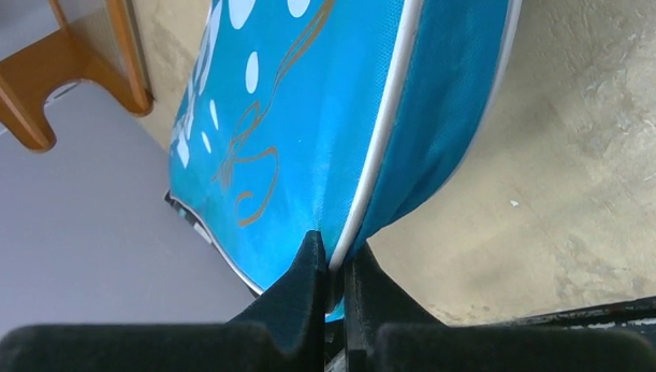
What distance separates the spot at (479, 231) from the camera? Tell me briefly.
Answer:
Maybe 36.2 cm.
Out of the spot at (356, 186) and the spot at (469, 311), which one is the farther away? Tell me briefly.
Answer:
The farther one is the spot at (469, 311).
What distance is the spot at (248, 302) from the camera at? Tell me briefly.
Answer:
Somewhere near 85.5 cm.
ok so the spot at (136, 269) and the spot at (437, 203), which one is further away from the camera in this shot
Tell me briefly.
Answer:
The spot at (136, 269).
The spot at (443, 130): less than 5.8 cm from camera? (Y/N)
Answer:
N
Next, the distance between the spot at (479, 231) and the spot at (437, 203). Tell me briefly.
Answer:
3.9 cm
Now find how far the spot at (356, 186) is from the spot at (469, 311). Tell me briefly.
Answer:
I'd say 39.7 cm.
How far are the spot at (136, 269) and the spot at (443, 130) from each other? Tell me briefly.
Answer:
81.4 cm or so.
